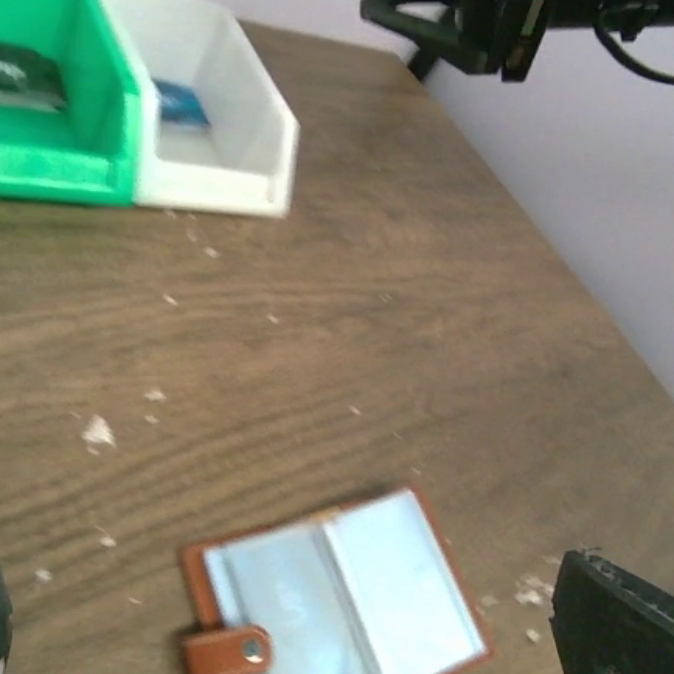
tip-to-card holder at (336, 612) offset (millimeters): 29 to the right, then 171 down, then 159 forward
